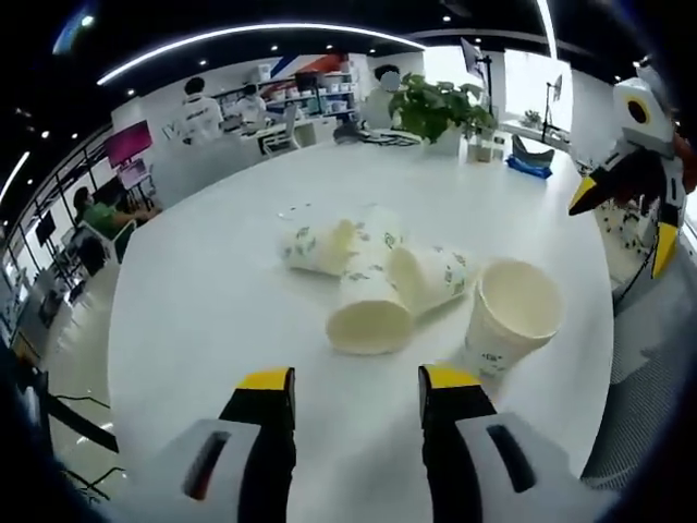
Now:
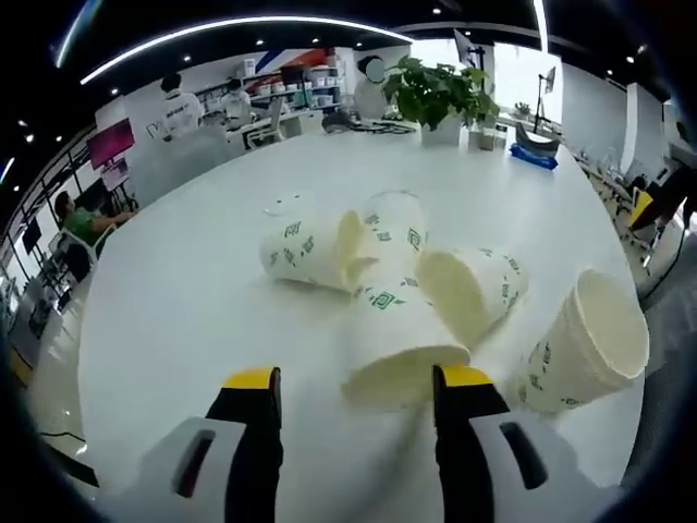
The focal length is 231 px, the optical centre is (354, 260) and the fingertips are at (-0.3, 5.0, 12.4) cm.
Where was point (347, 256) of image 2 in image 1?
[340, 251]
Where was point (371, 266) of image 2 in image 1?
[355, 258]
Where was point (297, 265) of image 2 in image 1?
[306, 257]
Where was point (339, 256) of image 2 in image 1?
[334, 251]
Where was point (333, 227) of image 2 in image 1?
[331, 230]
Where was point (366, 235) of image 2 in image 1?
[354, 237]
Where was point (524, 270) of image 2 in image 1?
[472, 263]
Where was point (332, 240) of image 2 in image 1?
[330, 240]
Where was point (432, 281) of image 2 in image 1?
[396, 270]
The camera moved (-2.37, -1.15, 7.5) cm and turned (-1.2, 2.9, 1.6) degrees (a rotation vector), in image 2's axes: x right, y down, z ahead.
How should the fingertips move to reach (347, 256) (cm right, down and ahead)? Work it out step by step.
Same point in image 1: (340, 251)
Lens distortion: small
Corrected for the turn = (340, 251) rotated by (1.2, -2.9, -1.6) degrees = (328, 247)
Shift in x = 328 − 347 = -19 px
Pixels from centre = 328 − 354 = -26 px
Depth = (focal length × move right − pixels from centre × move ahead) / shift = (231 × (-2.37) − (-26) × 7.5) / (-19) = (-547.47 − (-195)) / (-19) = -352.47 / (-19) = 18.6 cm
Right of the camera = (x − centre x) × depth / focal length = (347 − 354) × 18.6 / 231 = -0.6 cm
Down from the camera = (y − centre y) × depth / focal length = (256 − 260) × 18.6 / 231 = -0.3 cm
From the fingertips = (right, down, depth) − fingertips = (-0.6, -0.3, 18.6) − (-0.3, 5.0, 12.4) = (-0.3, -5.3, 6.2) cm
If I closed now, would that point be between the fingertips? no
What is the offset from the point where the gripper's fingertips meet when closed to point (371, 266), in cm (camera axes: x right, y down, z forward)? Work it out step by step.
Same point in image 1: (355, 258)
Lens distortion: small
Corrected for the turn = (355, 258) rotated by (1.2, -2.9, -1.6) degrees = (343, 253)
Shift in x = 343 − 371 = -28 px
Pixels from centre = 343 − 354 = -11 px
Depth = (focal length × move right − pixels from centre × move ahead) / shift = (231 × (-2.37) − (-11) × 7.5) / (-28) = (-547.47 − (-82.5)) / (-28) = -464.97 / (-28) = 16.6 cm
Right of the camera = (x − centre x) × depth / focal length = (371 − 354) × 16.6 / 231 = 1.2 cm
Down from the camera = (y − centre y) × depth / focal length = (266 − 260) × 16.6 / 231 = 0.4 cm
From the fingertips = (right, down, depth) − fingertips = (1.2, 0.4, 16.6) − (-0.3, 5.0, 12.4) = (1.5, -4.6, 4.2) cm
If I closed now, would that point be between the fingertips? no
